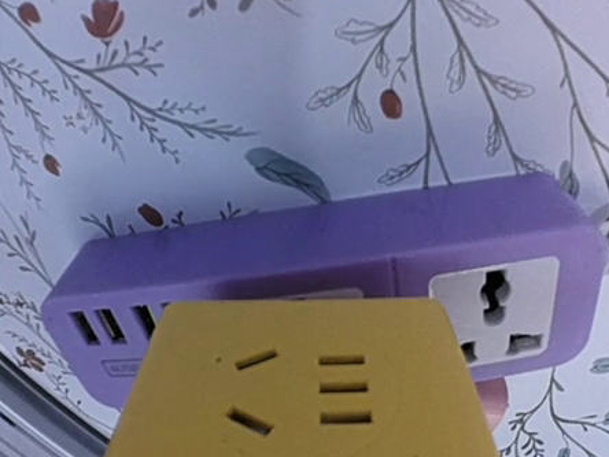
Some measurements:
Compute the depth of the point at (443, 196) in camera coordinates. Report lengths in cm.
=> approx. 12.2 cm
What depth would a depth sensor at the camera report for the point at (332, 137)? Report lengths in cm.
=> approx. 12.4 cm
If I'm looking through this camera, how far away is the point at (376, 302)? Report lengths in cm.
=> approx. 8.6 cm
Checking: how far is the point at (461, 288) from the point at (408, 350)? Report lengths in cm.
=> approx. 4.1 cm
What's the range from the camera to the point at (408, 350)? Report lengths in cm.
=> approx. 7.4 cm
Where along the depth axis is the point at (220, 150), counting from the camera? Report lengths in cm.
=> approx. 12.7 cm
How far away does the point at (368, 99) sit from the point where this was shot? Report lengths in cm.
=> approx. 11.8 cm
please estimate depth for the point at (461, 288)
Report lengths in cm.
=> approx. 10.9 cm
